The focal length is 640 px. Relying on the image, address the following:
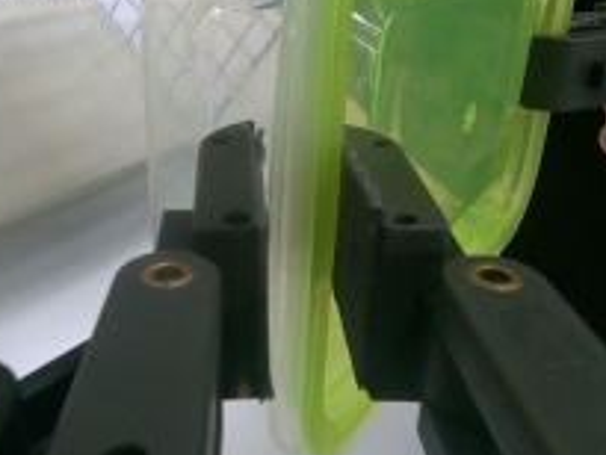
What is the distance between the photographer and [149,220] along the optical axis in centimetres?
41.3

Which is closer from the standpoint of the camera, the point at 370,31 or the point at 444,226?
the point at 444,226

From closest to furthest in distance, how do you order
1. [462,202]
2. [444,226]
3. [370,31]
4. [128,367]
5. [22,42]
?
1. [128,367]
2. [444,226]
3. [370,31]
4. [462,202]
5. [22,42]

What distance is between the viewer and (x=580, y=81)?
7.86 inches

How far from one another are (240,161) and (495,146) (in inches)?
5.05

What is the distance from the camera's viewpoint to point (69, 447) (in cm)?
5.2

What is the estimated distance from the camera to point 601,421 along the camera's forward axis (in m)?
0.058

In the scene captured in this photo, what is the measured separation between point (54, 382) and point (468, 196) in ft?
0.534

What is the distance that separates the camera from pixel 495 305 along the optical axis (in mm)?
75

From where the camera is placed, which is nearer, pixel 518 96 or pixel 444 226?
pixel 444 226

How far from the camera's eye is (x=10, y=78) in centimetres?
38.6

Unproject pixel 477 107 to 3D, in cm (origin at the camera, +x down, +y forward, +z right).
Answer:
(-3.7, 19.9, 5.3)

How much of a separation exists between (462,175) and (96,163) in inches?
10.21

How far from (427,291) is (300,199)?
25mm

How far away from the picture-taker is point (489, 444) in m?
0.076

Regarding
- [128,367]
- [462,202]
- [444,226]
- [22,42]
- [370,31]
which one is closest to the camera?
[128,367]

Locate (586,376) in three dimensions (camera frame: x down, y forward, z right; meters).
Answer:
(0.014, 0.064, 0.027)

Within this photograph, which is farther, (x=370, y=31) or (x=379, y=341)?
(x=370, y=31)

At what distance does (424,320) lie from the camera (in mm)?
88

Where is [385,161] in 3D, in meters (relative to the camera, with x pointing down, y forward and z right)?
(-0.011, 0.102, 0.013)

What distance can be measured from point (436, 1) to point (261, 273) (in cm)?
12.4

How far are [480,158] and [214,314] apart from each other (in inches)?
6.13

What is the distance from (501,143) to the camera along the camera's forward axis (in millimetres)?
209
